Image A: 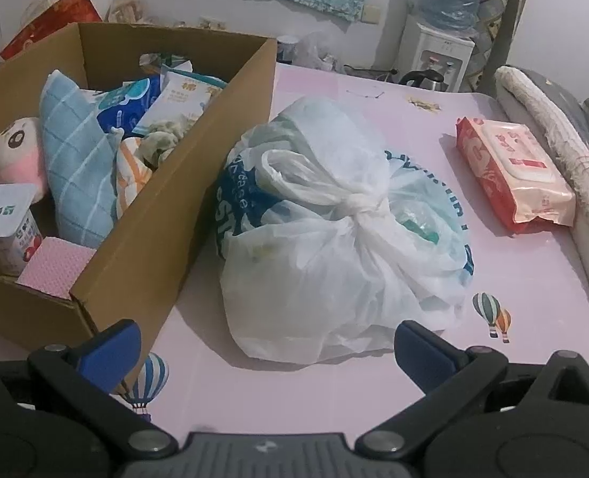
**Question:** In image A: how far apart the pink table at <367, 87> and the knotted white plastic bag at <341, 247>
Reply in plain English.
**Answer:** In the real scene, the pink table at <367, 87> and the knotted white plastic bag at <341, 247> are separated by 0.482 m, point to point.

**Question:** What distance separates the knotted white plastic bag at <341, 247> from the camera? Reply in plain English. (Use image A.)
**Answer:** From where the picture was taken, the knotted white plastic bag at <341, 247> is about 0.239 m away.

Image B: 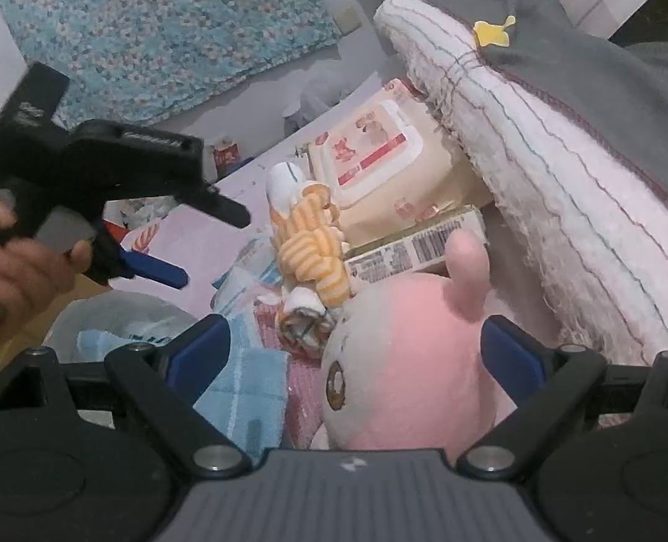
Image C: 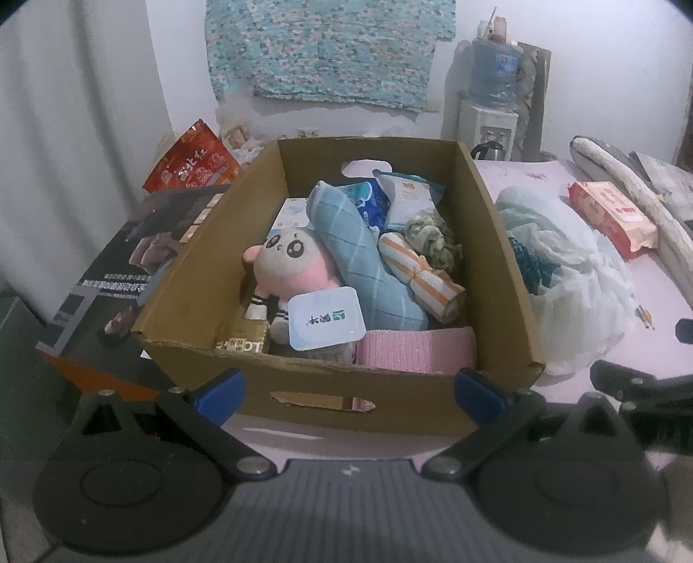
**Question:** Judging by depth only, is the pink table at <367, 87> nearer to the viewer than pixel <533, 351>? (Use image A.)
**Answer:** no

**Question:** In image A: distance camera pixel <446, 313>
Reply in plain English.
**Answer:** The camera sees pixel <446, 313> at a depth of 0.282 m.

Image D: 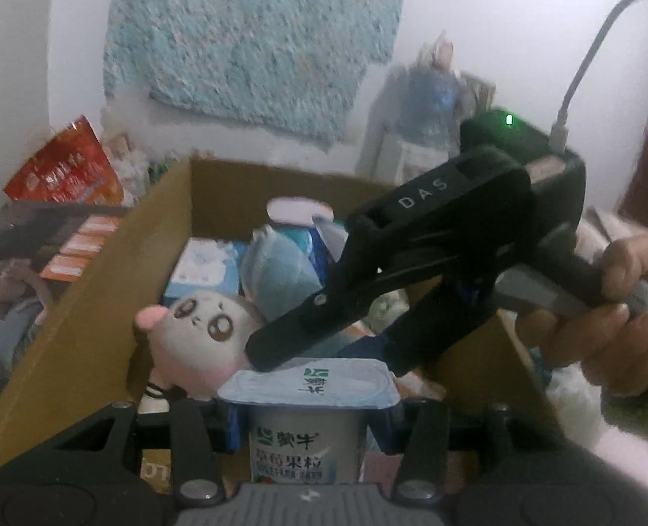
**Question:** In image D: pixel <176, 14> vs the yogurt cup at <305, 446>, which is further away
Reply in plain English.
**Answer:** Comparing how far pixel <176, 14> and the yogurt cup at <305, 446> are from the camera, the farther is pixel <176, 14>.

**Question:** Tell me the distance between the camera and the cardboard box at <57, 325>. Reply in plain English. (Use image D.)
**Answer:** The camera is separated from the cardboard box at <57, 325> by 0.148 m.

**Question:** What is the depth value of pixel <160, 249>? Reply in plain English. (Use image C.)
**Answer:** The image puts pixel <160, 249> at a depth of 0.536 m.

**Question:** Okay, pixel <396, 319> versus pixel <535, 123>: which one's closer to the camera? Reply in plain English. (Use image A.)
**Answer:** Comparing pixel <396, 319> and pixel <535, 123>, the smaller distance from the camera belongs to pixel <396, 319>.

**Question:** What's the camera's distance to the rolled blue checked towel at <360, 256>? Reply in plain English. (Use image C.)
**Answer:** The depth at the rolled blue checked towel at <360, 256> is 0.291 m.

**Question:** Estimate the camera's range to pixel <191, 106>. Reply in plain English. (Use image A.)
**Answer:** The camera is separated from pixel <191, 106> by 0.375 m.

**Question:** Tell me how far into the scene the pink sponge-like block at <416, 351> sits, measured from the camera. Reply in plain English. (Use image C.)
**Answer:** The z-distance from the camera to the pink sponge-like block at <416, 351> is 0.261 m.

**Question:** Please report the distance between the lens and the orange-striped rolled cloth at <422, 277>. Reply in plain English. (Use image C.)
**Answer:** Looking through the camera, the orange-striped rolled cloth at <422, 277> is about 0.309 m away.

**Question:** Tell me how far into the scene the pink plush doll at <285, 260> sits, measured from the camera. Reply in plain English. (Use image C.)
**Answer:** The pink plush doll at <285, 260> sits 0.302 m from the camera.

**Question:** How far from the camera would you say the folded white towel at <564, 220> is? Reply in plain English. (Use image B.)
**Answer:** Judging by eye, the folded white towel at <564, 220> is 0.178 m from the camera.

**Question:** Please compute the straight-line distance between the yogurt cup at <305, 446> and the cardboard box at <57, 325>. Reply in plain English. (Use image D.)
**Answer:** The vector from the yogurt cup at <305, 446> to the cardboard box at <57, 325> has a length of 0.139 m.

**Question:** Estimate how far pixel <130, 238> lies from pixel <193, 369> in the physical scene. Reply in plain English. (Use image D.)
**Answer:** Going straight from pixel <193, 369> to pixel <130, 238> covers 0.110 m.

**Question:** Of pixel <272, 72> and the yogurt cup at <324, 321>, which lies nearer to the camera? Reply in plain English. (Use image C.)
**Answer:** Comparing how far pixel <272, 72> and the yogurt cup at <324, 321> are from the camera, the nearer is the yogurt cup at <324, 321>.

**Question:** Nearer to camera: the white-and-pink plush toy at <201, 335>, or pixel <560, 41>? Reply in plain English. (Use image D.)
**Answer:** Between the white-and-pink plush toy at <201, 335> and pixel <560, 41>, the lens is nearest to the white-and-pink plush toy at <201, 335>.

